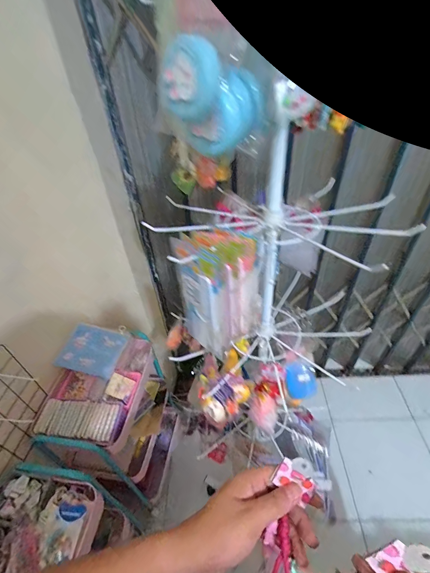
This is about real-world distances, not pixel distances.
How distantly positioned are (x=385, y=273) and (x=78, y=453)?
4.262 feet

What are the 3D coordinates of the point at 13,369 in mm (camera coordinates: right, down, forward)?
(-519, 215, 760)

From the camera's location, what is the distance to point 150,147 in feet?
3.00

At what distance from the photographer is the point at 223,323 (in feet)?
1.46

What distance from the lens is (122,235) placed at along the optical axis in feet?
3.20

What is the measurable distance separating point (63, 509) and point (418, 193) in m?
1.31

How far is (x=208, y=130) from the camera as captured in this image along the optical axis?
0.936 feet

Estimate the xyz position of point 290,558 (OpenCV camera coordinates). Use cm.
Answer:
(8.0, 28.7, 31.1)

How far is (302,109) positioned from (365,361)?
1.58 m

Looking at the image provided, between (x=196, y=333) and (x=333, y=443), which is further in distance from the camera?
(x=333, y=443)

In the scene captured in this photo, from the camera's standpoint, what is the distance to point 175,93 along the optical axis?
0.863 ft

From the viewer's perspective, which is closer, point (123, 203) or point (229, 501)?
point (229, 501)

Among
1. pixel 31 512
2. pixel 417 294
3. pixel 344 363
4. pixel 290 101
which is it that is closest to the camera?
pixel 290 101

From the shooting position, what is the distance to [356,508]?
111.9 cm

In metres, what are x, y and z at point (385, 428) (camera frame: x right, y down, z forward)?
(0.829, 0.692, 1.435)

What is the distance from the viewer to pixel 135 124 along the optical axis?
0.85 metres

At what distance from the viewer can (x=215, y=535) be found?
29.7cm

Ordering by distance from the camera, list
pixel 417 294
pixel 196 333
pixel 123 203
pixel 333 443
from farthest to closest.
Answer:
pixel 333 443
pixel 417 294
pixel 123 203
pixel 196 333

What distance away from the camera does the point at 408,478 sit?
124.7 centimetres

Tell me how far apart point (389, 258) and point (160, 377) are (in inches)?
39.32

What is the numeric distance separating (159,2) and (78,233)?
67.5 cm

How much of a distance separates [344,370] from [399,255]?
31.67 inches

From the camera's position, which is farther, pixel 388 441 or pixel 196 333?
pixel 388 441
